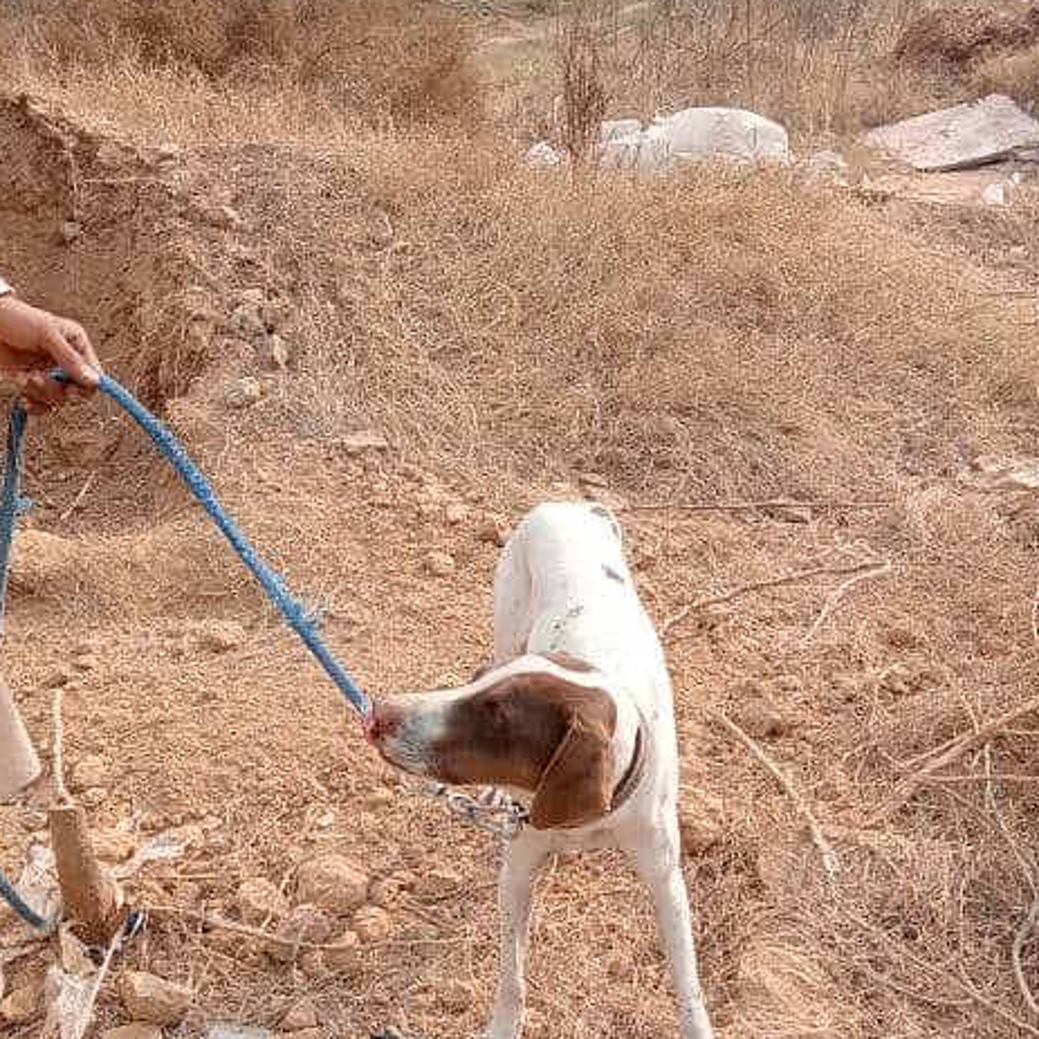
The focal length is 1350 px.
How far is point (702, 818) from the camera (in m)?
3.110
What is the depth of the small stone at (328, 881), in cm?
298.8
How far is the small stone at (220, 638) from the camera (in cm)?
390.6
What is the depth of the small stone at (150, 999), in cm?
270.7
